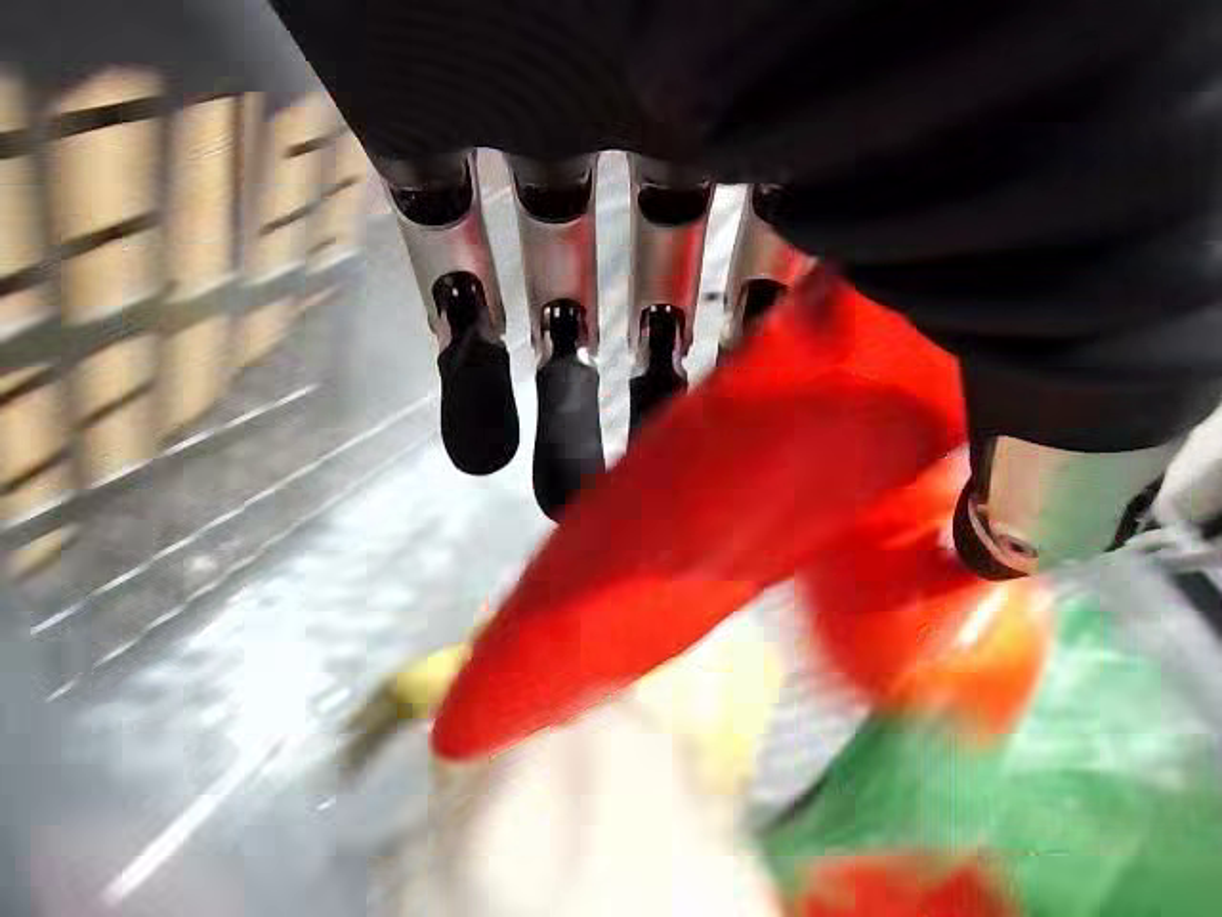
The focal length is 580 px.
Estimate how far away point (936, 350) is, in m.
0.114
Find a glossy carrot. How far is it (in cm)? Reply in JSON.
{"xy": [829, 415], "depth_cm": 12.3}
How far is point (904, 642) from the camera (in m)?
0.187
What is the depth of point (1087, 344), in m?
0.068
